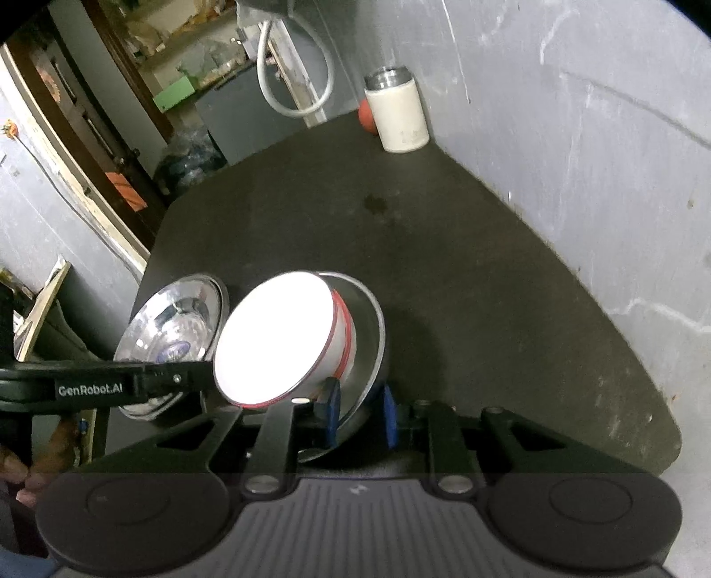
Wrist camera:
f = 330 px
Depth reading at the spot at (331, 31)? In cm, please. Roughly is fine.
Answer: 57cm.
How far into the scene is the spot at (572, 397), counting from the camera? In cm, please. Roughly is fine.
Answer: 17cm.
Compare the spot at (393, 167) with the spot at (120, 146): which one is closer to the camera?
Answer: The spot at (393, 167).
Find the distance between the spot at (572, 397) and the spot at (393, 167). In cm, please. Roughly is fine.
Answer: 33cm.
How far is the spot at (407, 174) from me, looking through this camera? In cm, please. Roughly is fine.
Answer: 36cm.
What distance is the spot at (217, 157) from the camera at? In cm, please. Roughly is fine.
Answer: 155cm.
What distance separates the spot at (500, 232) from the camera? In cm, please. Roughly is fine.
Answer: 27cm.
How far are the spot at (407, 174) and the spot at (500, 232) from each other? In cm, please. Roughly is fine.
Answer: 15cm.
